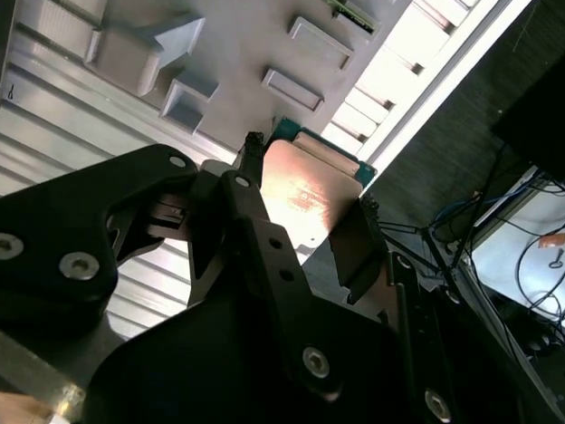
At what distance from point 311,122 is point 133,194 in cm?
28.3

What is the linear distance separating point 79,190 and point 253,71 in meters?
0.28

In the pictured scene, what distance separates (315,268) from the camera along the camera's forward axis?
5.296ft

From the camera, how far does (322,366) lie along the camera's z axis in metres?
0.06

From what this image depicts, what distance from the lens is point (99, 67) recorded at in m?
0.19

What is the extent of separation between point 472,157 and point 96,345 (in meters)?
1.44

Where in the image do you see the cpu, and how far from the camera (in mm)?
(307,189), 145 mm

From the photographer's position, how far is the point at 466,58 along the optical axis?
1.052ft

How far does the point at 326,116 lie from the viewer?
34.4 centimetres

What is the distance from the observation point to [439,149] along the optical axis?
1.28 m

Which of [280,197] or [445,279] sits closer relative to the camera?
[280,197]

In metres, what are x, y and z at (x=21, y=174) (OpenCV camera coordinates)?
(-0.291, -0.042, 0.392)

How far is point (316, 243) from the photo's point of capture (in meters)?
0.16

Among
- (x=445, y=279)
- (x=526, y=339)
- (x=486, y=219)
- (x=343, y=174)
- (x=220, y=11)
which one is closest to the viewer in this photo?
(x=343, y=174)

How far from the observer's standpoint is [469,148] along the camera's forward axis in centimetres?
127.5

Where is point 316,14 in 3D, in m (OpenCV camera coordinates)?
(0.028, -0.165, 0.298)

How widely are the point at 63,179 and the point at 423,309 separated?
0.304 ft

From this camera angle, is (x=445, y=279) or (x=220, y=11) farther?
(x=445, y=279)
